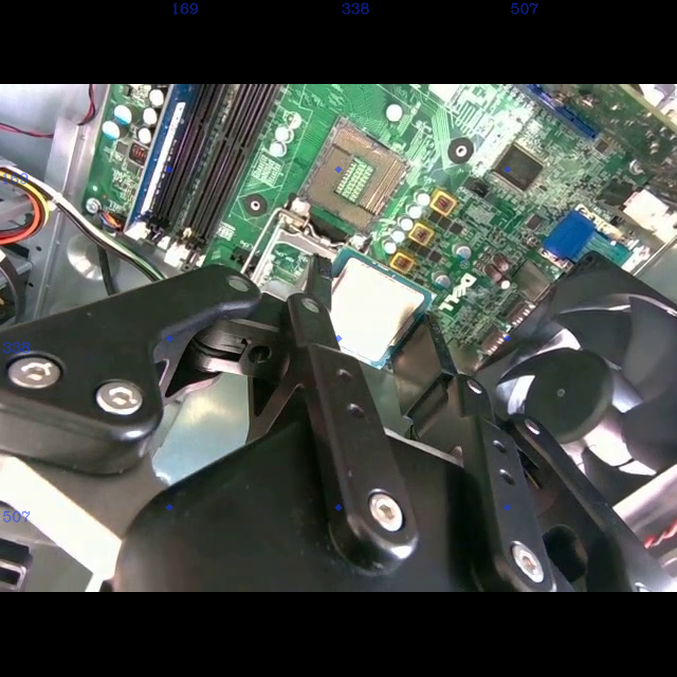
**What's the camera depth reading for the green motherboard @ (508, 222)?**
Around 0.220 meters.

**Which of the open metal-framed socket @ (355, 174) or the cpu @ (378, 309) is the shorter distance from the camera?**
The cpu.

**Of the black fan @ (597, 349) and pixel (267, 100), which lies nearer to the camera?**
The black fan @ (597, 349).

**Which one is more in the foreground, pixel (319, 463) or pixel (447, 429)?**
Pixel (319, 463).

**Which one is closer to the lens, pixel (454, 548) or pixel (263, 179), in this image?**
Pixel (454, 548).

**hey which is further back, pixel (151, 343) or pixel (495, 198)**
Pixel (495, 198).

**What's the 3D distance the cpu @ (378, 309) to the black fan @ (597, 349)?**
Around 0.087 meters.

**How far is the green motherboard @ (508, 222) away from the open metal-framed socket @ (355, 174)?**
Around 0.084 meters.

